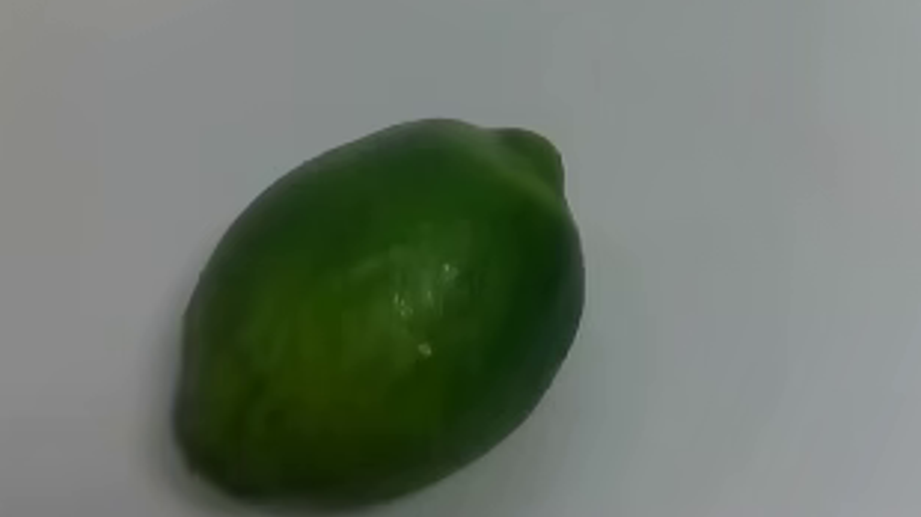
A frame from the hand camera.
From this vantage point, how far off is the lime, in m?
0.335 meters
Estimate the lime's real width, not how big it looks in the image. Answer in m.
0.077 meters
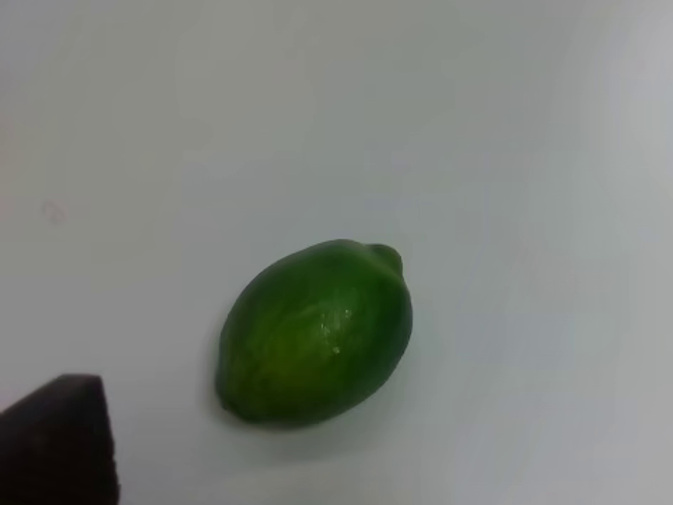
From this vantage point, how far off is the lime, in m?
0.335 meters
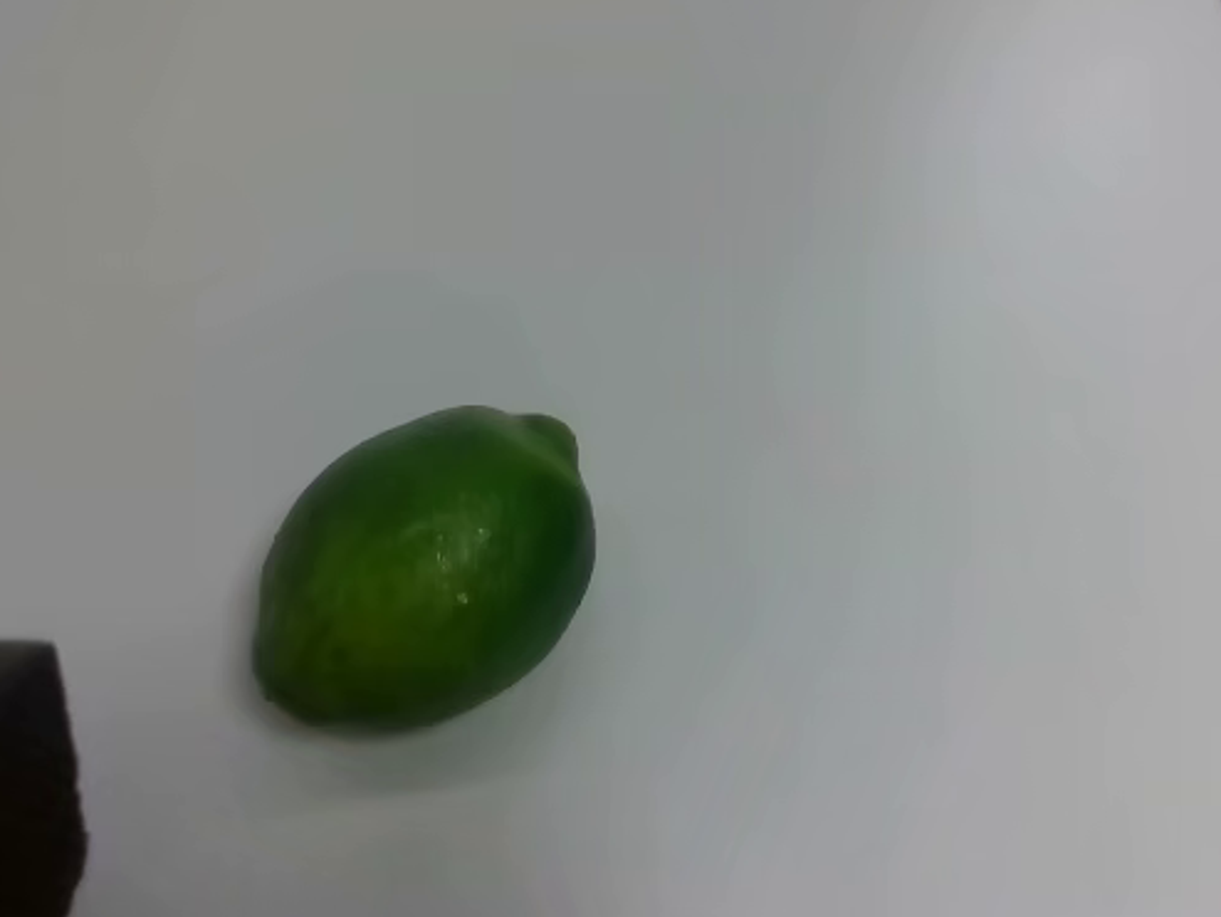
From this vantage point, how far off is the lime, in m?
0.335 meters
